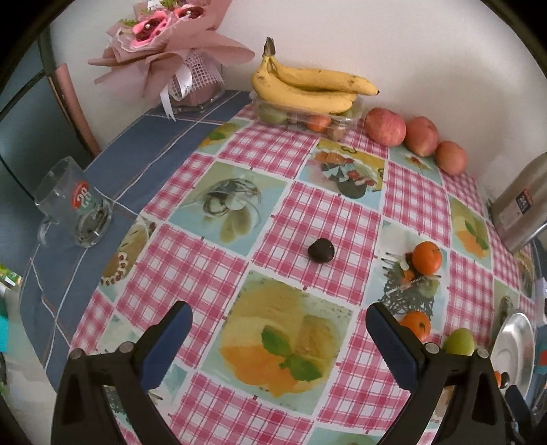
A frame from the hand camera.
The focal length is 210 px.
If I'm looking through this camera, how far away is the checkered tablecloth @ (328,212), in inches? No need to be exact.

10 inches from the camera.

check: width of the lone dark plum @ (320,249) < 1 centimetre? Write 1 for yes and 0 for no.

0

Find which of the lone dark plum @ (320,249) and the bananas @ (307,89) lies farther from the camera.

The bananas lies farther out.

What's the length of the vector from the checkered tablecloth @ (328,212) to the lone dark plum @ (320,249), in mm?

About 62 millimetres, straight-line.

